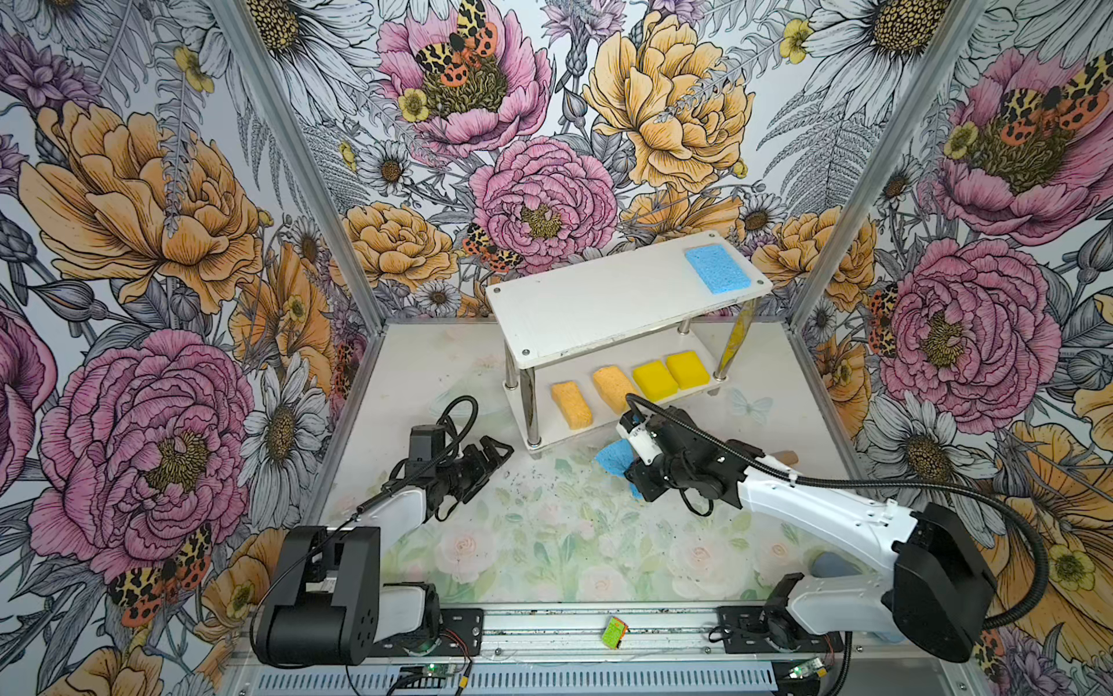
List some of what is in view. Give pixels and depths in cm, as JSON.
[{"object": "orange sponge", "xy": [567, 395], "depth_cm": 96.5}]
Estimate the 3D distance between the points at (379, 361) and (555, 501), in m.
0.604
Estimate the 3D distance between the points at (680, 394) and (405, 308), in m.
0.800
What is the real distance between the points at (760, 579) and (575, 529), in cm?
35.0
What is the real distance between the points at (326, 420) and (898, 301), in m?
1.278
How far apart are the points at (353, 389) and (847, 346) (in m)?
1.256
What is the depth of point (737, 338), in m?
0.934
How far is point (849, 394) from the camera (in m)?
1.060
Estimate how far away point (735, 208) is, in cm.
103.2
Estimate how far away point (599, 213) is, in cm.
104.4
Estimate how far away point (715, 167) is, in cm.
96.2
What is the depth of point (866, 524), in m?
0.463
